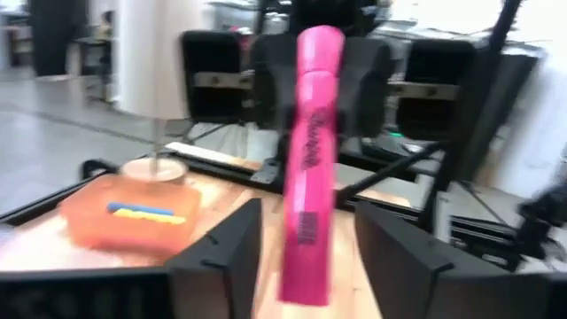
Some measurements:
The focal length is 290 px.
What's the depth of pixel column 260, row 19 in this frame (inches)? 39.6 in
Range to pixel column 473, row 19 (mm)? 3824 mm
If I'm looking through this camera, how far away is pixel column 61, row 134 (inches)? 116.8 in
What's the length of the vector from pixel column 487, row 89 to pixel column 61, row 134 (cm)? 365.2 cm
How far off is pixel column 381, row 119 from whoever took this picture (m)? 0.171 m
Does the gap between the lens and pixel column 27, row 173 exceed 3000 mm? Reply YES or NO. NO
